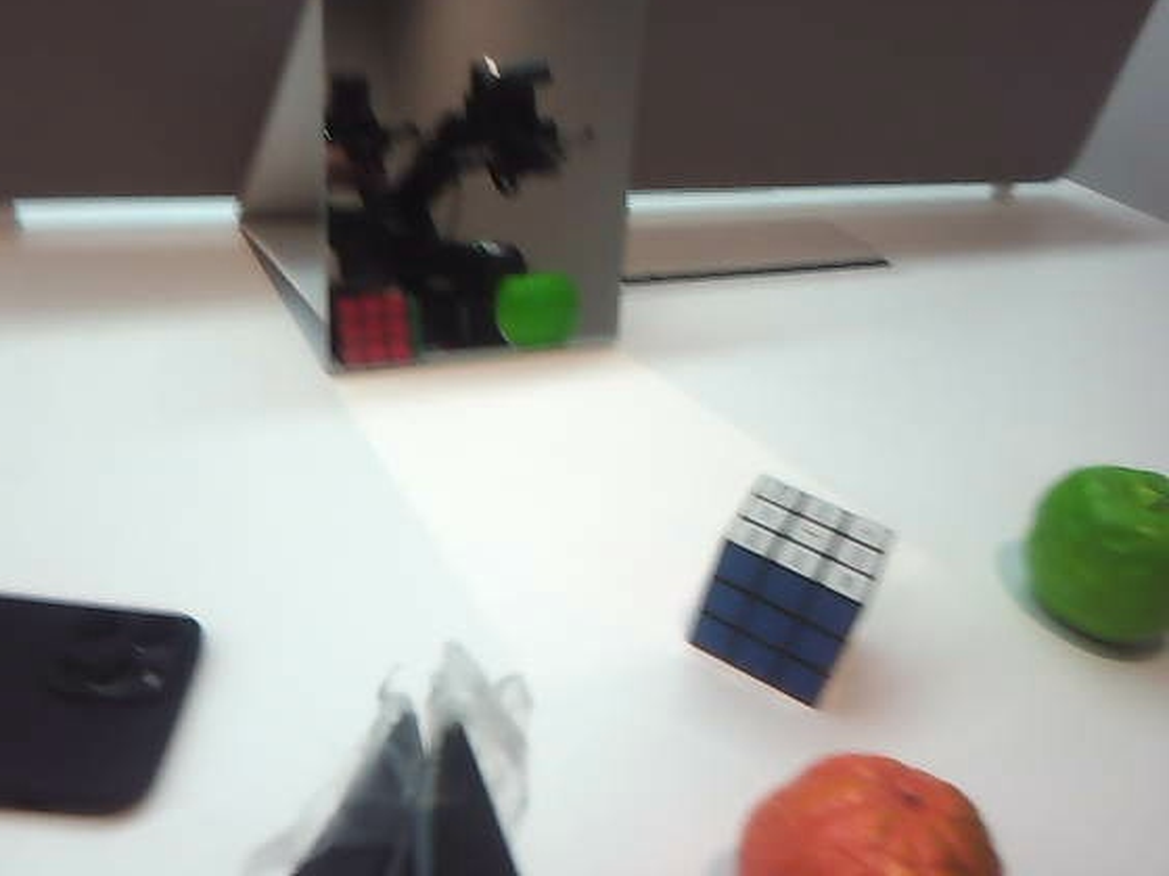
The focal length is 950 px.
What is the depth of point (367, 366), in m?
0.538
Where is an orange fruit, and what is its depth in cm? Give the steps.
Pixel: (860, 814)
Edges: (751, 815), (977, 815)
Size in pixels = 977 - 751 = 226 px
True size ≈ 6.0 cm
Depth = focal length · true size / size in pixels = 950 · 6.0 / 226 = 25.2 cm
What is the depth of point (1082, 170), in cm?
117.2
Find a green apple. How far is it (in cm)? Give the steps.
Pixel: (1096, 550)
Edges: (1097, 467), (1097, 638)
Size in pixels = 638 - 467 = 171 px
True size ≈ 7.8 cm
Depth = focal length · true size / size in pixels = 950 · 7.8 / 171 = 43.3 cm
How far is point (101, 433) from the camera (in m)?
0.452
